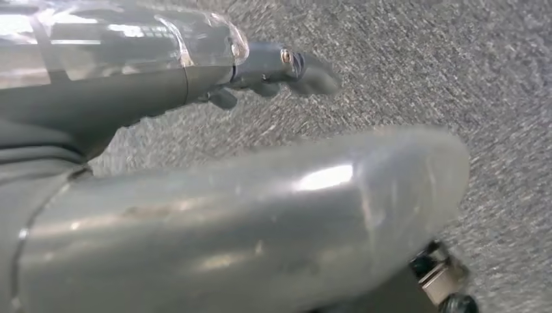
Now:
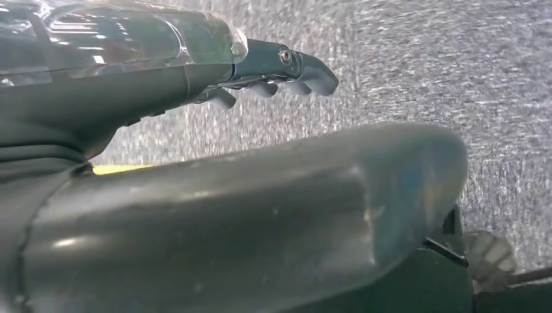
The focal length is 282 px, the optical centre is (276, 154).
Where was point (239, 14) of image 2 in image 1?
out of view
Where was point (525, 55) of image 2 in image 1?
out of view
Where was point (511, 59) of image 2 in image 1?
out of view
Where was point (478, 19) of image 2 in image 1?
out of view
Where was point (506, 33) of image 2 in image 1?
out of view
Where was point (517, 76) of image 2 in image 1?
out of view
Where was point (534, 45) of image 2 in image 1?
out of view
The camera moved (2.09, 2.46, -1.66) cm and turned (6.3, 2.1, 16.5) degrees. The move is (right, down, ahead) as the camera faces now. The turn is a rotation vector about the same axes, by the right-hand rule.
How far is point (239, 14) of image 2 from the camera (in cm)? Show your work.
In image 1: out of view, so can't triangulate
Depth: about 58.9 cm
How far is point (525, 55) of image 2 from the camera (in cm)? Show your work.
In image 1: out of view, so can't triangulate
Depth: about 41.7 cm
